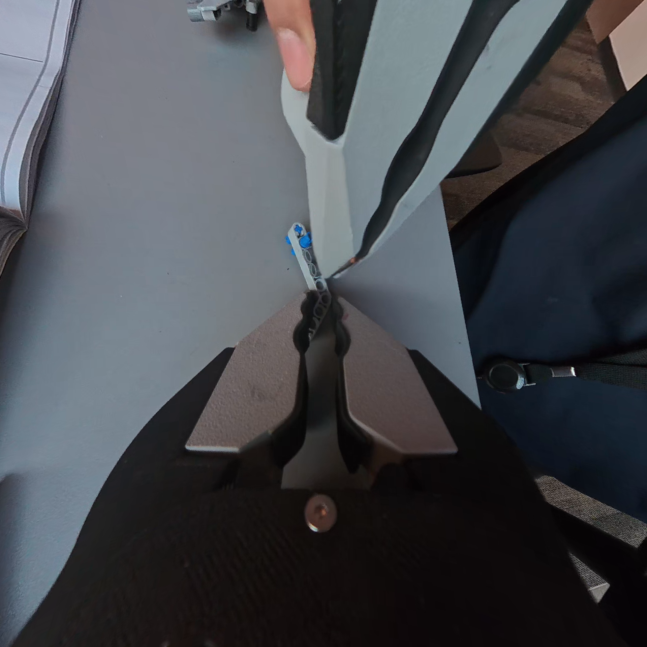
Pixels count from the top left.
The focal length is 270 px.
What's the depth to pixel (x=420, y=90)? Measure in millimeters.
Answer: roughly 67 mm
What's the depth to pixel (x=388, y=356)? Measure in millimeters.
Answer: roughly 92 mm
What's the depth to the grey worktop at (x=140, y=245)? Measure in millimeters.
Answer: roughly 138 mm
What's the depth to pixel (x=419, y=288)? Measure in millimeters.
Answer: roughly 176 mm
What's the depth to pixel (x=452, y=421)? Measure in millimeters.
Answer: roughly 71 mm
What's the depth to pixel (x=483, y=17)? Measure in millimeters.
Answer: roughly 65 mm
